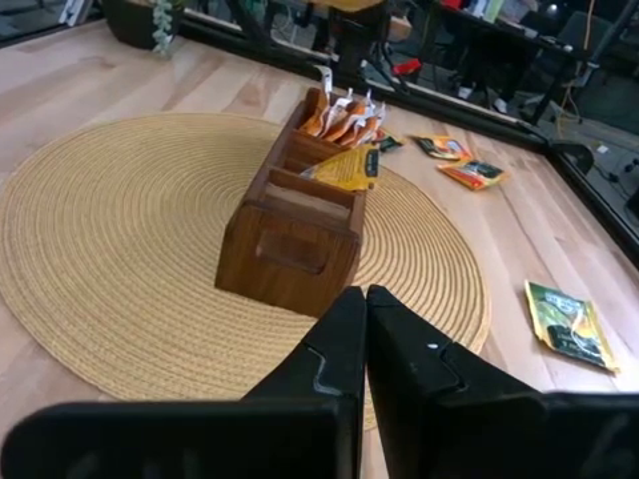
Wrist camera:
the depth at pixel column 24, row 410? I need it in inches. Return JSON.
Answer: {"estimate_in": 7.2}
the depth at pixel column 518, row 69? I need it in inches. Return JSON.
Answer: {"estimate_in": 160.0}
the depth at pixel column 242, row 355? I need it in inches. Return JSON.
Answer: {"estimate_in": 9.2}
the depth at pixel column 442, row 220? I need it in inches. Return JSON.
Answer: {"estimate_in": 16.7}
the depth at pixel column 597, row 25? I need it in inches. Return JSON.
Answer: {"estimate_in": 157.6}
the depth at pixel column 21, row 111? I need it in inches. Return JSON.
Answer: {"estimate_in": 14.6}
